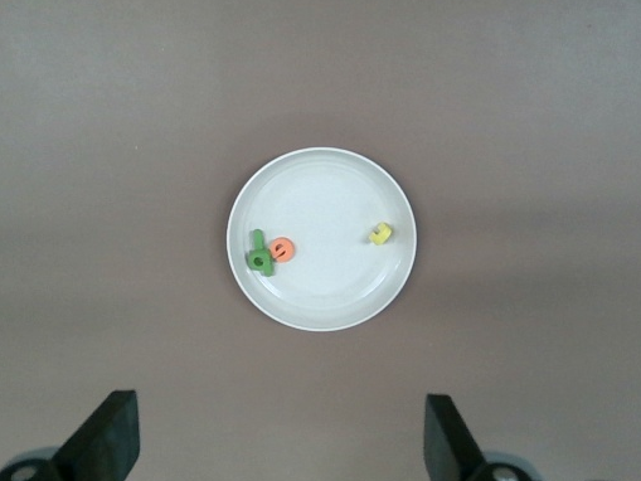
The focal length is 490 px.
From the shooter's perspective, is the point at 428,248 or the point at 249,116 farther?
the point at 428,248

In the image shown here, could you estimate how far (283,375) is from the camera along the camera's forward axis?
22.65 inches

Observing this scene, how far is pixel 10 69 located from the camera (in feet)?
1.598

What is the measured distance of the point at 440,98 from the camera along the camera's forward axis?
0.499 metres

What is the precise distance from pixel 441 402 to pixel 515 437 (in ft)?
1.773

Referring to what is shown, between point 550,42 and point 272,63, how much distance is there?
0.283 metres

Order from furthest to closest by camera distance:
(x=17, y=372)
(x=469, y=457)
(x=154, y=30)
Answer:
(x=17, y=372) > (x=154, y=30) > (x=469, y=457)

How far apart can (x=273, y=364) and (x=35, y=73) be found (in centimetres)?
40.3

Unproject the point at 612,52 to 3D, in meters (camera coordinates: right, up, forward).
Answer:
(0.299, 0.193, 0.490)

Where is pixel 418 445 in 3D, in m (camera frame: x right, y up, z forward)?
(0.120, -0.250, 0.600)

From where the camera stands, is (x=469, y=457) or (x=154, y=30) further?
(x=154, y=30)

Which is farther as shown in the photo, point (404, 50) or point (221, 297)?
point (221, 297)

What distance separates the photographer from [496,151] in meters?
0.513

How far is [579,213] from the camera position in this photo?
1.741ft

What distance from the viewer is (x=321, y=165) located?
50.6 centimetres

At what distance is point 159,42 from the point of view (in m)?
0.482

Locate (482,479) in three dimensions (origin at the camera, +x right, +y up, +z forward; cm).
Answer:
(3.5, -5.2, 10.6)

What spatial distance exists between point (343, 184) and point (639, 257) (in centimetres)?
34.3

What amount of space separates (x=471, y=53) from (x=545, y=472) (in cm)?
51.2

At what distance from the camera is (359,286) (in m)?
0.542

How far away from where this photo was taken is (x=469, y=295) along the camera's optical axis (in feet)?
1.811

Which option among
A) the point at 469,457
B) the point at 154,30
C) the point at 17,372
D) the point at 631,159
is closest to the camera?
the point at 469,457

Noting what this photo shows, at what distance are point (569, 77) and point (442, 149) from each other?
0.485ft
